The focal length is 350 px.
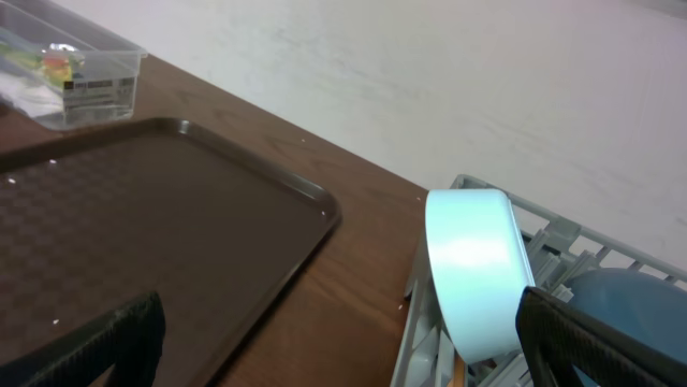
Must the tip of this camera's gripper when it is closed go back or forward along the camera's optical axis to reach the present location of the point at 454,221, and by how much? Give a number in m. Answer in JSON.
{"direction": "forward", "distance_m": 0.113}

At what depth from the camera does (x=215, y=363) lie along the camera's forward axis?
242 mm

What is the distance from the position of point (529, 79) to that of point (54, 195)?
1.972 ft

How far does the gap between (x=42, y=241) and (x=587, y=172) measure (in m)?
0.661

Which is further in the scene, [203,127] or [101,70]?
[203,127]

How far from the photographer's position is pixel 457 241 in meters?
0.201

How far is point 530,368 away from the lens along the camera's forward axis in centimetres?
8.6

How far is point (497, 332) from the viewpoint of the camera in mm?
191

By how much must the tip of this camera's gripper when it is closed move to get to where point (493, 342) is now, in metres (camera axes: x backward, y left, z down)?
(-0.100, -0.086, 0.050)

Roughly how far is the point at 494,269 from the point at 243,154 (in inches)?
15.32

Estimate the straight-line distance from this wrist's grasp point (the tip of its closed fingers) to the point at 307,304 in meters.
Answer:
0.236

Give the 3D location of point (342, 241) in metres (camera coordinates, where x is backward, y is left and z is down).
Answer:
(-0.418, -0.003, 0.059)

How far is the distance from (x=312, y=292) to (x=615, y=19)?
51.7cm

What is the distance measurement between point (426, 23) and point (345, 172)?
26.3cm

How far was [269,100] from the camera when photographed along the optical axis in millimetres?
682

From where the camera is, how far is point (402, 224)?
1.634 ft

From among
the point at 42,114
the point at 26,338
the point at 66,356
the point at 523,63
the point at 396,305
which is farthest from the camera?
the point at 523,63

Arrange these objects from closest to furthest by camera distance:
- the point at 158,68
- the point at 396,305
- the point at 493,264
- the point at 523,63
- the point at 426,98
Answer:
the point at 493,264, the point at 396,305, the point at 523,63, the point at 426,98, the point at 158,68

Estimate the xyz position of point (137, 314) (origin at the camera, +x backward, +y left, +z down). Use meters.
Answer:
(-0.083, 0.049, 0.029)

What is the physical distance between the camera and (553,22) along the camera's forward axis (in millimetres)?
477

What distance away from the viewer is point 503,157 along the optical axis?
21.91 inches

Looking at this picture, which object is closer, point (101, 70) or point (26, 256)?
point (26, 256)

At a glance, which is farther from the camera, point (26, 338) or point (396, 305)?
point (396, 305)

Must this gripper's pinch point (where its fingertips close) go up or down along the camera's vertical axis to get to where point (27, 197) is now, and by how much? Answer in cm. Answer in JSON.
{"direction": "up", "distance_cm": 3.0}

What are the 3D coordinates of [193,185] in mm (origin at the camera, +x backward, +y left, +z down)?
(-410, 173, -8)

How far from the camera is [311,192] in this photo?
1.552 feet

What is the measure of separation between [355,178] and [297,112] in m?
0.196
